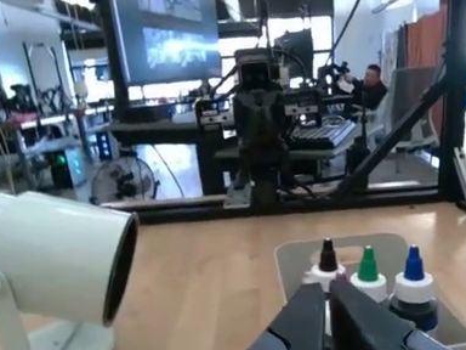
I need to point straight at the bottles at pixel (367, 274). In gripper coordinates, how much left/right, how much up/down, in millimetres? The gripper should go 50 mm right and 81 mm down.
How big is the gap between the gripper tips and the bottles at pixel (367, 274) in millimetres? It measures 195 mm.
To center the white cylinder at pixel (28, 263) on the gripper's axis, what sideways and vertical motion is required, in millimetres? Shift 212 mm left and 78 mm down.
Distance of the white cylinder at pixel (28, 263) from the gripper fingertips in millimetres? Distance is 288 mm.
